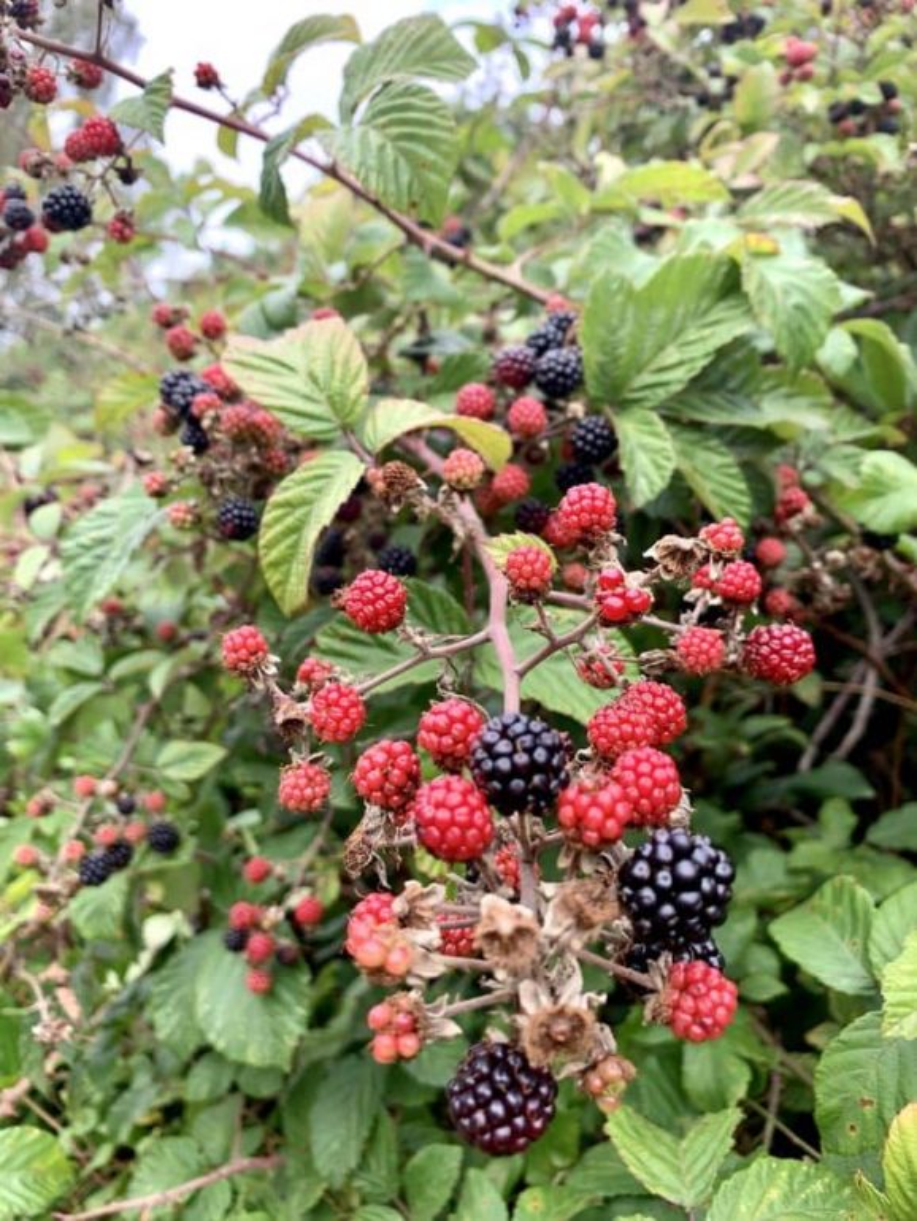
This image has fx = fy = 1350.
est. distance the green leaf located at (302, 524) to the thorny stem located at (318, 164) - 5.8 inches
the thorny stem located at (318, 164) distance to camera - 16.4 inches
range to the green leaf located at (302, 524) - 12.9 inches
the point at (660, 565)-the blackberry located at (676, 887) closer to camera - the blackberry located at (676, 887)
